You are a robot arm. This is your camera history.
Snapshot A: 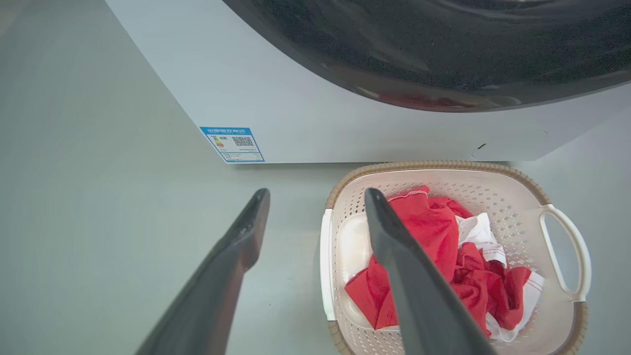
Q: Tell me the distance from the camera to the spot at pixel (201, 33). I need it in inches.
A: 8.1
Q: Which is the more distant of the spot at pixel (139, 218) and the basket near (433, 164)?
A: spot at pixel (139, 218)
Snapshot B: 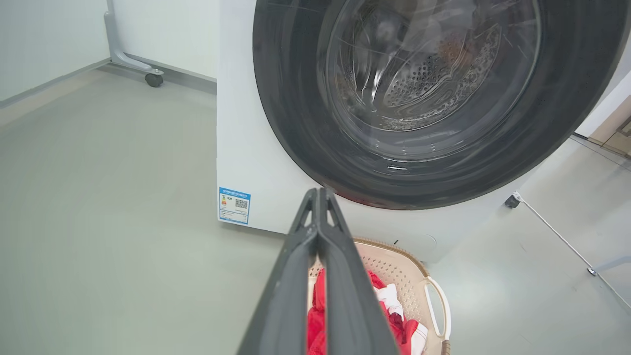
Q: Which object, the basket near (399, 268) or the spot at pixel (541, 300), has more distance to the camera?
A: spot at pixel (541, 300)
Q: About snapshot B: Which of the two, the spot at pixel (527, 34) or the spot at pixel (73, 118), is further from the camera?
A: spot at pixel (73, 118)
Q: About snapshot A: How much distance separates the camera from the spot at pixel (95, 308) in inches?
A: 14.2
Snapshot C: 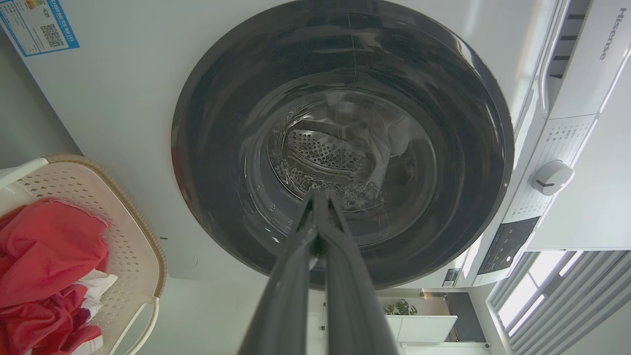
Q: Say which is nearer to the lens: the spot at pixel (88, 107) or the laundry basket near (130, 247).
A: spot at pixel (88, 107)
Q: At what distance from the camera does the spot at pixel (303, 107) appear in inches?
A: 12.4
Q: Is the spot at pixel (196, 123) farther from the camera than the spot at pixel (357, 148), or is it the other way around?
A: spot at pixel (357, 148)
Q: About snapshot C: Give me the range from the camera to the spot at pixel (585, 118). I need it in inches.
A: 13.1
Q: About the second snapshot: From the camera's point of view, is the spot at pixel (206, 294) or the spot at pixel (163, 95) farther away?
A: spot at pixel (163, 95)
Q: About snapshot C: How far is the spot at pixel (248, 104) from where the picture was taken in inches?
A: 11.9
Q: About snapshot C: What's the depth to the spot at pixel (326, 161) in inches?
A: 15.0
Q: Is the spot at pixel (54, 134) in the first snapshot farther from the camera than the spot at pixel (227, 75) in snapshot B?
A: Yes
